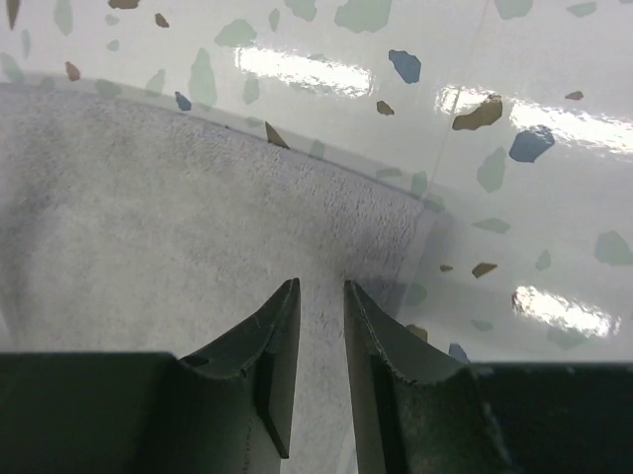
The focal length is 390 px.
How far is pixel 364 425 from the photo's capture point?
0.090 metres

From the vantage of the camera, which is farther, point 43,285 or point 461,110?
point 43,285

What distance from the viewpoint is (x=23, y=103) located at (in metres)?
0.220

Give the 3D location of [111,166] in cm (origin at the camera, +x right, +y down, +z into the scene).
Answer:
(-11.7, -4.2, 21.2)

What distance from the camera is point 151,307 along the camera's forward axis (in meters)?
0.222

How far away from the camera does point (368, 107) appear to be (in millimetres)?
162

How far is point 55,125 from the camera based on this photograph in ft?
0.714

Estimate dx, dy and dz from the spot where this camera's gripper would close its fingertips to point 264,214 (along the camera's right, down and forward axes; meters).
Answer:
(-0.028, -0.032, 0.039)

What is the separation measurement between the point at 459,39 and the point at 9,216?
0.271 m

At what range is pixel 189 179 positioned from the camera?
19.9 centimetres

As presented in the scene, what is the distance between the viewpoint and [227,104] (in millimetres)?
183

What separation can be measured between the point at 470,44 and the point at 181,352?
0.210 meters

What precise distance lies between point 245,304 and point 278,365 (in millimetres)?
117

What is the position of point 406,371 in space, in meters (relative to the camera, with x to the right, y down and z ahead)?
(0.014, 0.022, 0.067)

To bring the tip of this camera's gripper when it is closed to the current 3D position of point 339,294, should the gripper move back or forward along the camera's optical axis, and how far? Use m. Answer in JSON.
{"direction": "forward", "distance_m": 0.036}

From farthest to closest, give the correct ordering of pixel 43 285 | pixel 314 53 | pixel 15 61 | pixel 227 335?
pixel 43 285, pixel 15 61, pixel 314 53, pixel 227 335

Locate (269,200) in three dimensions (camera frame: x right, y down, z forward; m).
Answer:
(-0.026, -0.020, 0.186)

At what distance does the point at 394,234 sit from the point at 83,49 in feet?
0.621

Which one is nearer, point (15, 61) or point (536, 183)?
point (536, 183)

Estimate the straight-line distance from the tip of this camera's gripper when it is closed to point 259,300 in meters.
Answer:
0.060

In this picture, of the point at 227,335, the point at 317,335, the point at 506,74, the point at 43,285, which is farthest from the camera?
the point at 43,285

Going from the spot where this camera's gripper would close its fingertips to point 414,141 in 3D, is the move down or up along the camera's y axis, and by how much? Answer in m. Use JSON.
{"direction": "up", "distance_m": 0.060}

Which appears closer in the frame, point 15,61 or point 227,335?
point 227,335

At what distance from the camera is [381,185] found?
0.553 ft

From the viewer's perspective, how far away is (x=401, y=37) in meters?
0.152

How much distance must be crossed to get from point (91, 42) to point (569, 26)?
0.719 ft

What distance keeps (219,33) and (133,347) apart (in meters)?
0.185
